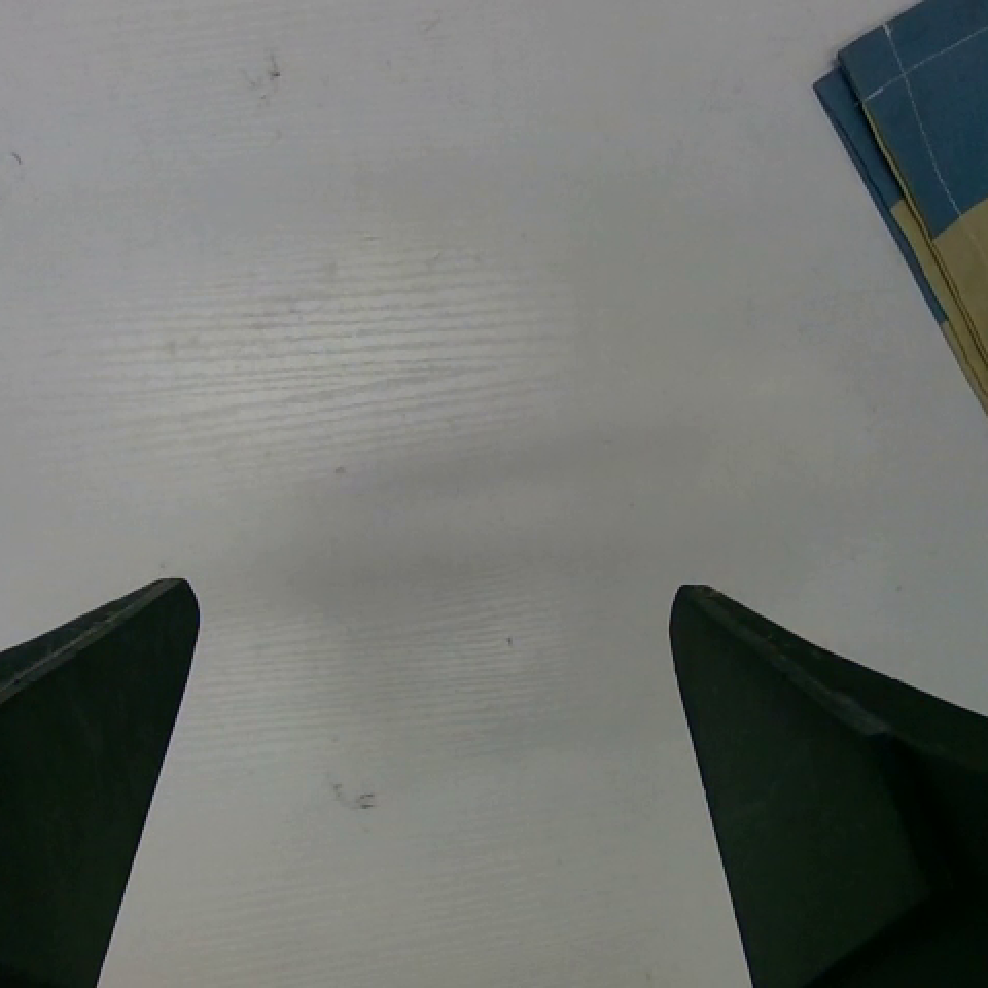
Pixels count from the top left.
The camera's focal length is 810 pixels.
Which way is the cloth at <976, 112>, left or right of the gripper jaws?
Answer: right
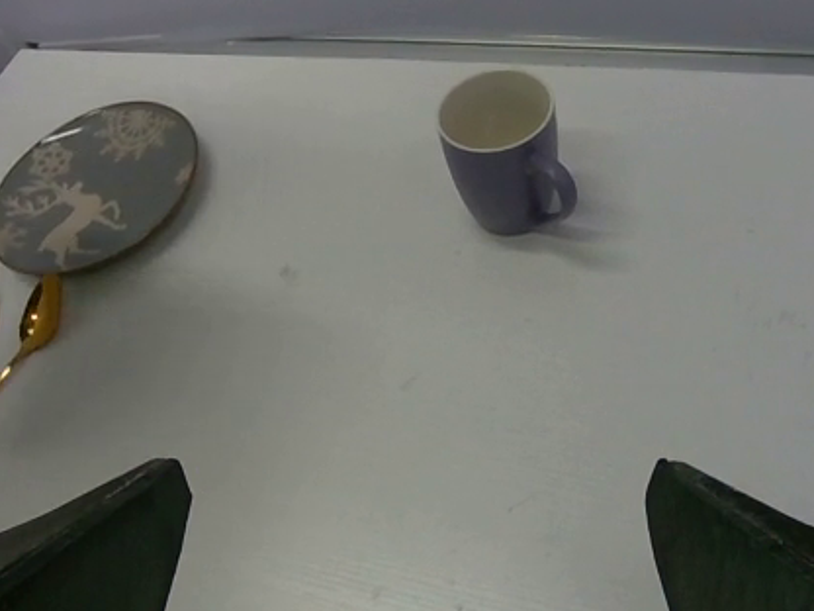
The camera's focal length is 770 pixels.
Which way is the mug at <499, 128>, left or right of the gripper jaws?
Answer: right
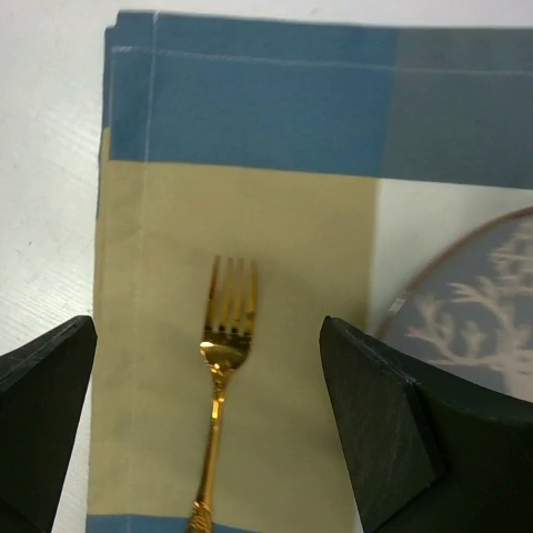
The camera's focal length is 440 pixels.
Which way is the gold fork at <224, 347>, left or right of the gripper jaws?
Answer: right
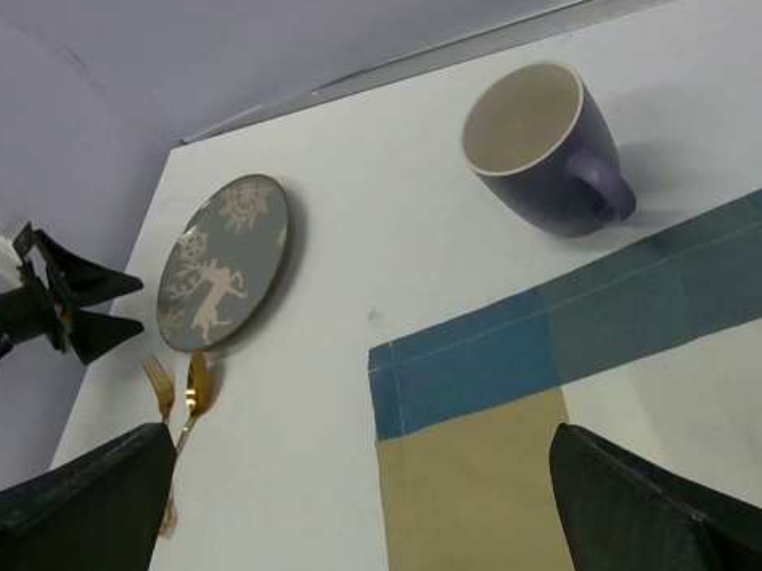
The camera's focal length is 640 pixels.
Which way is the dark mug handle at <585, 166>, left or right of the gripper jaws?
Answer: right
